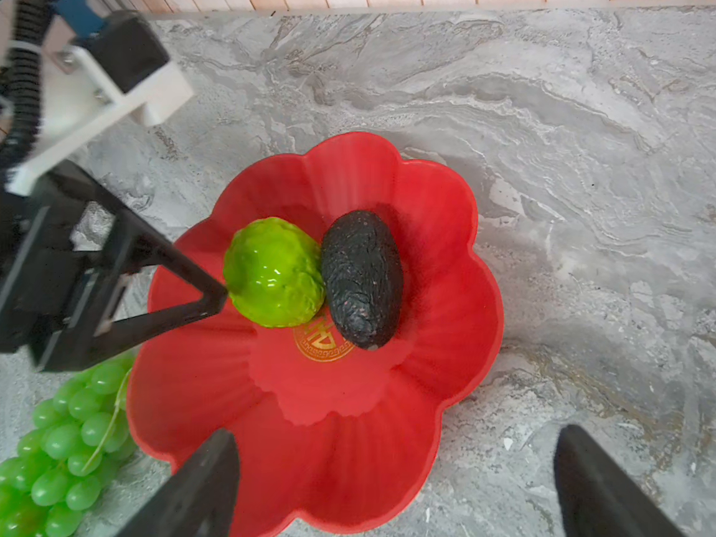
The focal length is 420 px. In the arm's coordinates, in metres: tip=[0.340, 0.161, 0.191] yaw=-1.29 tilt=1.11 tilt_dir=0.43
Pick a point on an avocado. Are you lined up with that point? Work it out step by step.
Avocado: pixel (360, 256)
Where the gripper would land if lowered vertically: (477, 497)
Error right in the image ≈ -0.054 m
Error up in the image ≈ 0.121 m
Image right, in the arm's axes = (cos(yaw), sin(yaw)) = (cos(-1.29), sin(-1.29)) = (0.277, -0.961)
Image up, in the arm's axes = (-sin(yaw), cos(yaw)) = (0.961, 0.277)
Move = error right · image right + error up · image up = -0.054 · (0.277, -0.961) + 0.121 · (0.961, 0.277) = (0.101, 0.085) m
Target = tip + move = (0.340, 0.161) + (0.101, 0.085) = (0.441, 0.246) m
Distance to move = √(0.101² + 0.085²) = 0.132 m
Lined up (within 0.02 m)? 0.132 ≥ 0.02, so no
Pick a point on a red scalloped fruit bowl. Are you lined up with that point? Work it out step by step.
Red scalloped fruit bowl: pixel (331, 412)
Where the gripper would land if lowered vertically: (477, 497)
Error right in the image ≈ -0.090 m
Error up in the image ≈ 0.046 m
Image right, in the arm's axes = (cos(yaw), sin(yaw)) = (cos(-1.29), sin(-1.29)) = (0.277, -0.961)
Image up, in the arm's axes = (-sin(yaw), cos(yaw)) = (0.961, 0.277)
Move = error right · image right + error up · image up = -0.090 · (0.277, -0.961) + 0.046 · (0.961, 0.277) = (0.019, 0.099) m
Target = tip + move = (0.340, 0.161) + (0.019, 0.099) = (0.359, 0.260) m
Distance to move = √(0.019² + 0.099²) = 0.101 m
Lined up (within 0.02 m)? 0.101 ≥ 0.02, so no
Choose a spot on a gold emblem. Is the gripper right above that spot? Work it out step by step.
Gold emblem: pixel (319, 339)
Where the gripper would land if lowered vertically: (477, 497)
Error right in the image ≈ -0.103 m
Error up in the image ≈ 0.092 m
Image right, in the arm's axes = (cos(yaw), sin(yaw)) = (cos(-1.29), sin(-1.29)) = (0.277, -0.961)
Image up, in the arm's axes = (-sin(yaw), cos(yaw)) = (0.961, 0.277)
Move = error right · image right + error up · image up = -0.103 · (0.277, -0.961) + 0.092 · (0.961, 0.277) = (0.060, 0.124) m
Target = tip + move = (0.340, 0.161) + (0.060, 0.124) = (0.400, 0.285) m
Distance to move = √(0.060² + 0.124²) = 0.138 m
Lined up (within 0.02 m)? 0.138 ≥ 0.02, so no
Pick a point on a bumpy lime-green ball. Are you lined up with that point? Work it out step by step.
Bumpy lime-green ball: pixel (273, 256)
Where the gripper would land if lowered vertically: (477, 497)
Error right in the image ≈ -0.109 m
Error up in the image ≈ 0.123 m
Image right, in the arm's axes = (cos(yaw), sin(yaw)) = (cos(-1.29), sin(-1.29)) = (0.277, -0.961)
Image up, in the arm's axes = (-sin(yaw), cos(yaw)) = (0.961, 0.277)
Move = error right · image right + error up · image up = -0.109 · (0.277, -0.961) + 0.123 · (0.961, 0.277) = (0.088, 0.139) m
Target = tip + move = (0.340, 0.161) + (0.088, 0.139) = (0.428, 0.300) m
Distance to move = √(0.088² + 0.139²) = 0.165 m
Lined up (within 0.02 m)? 0.165 ≥ 0.02, so no
